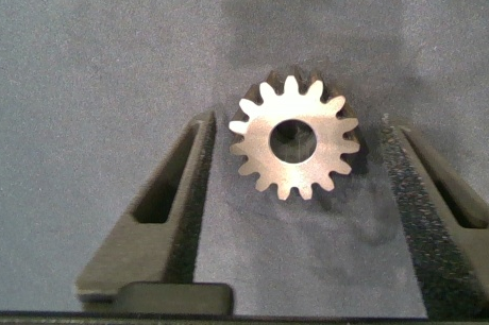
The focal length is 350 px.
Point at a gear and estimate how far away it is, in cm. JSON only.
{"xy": [293, 144], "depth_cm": 12.9}
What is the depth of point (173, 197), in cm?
9.1
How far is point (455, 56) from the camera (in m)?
0.12
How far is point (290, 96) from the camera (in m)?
0.11
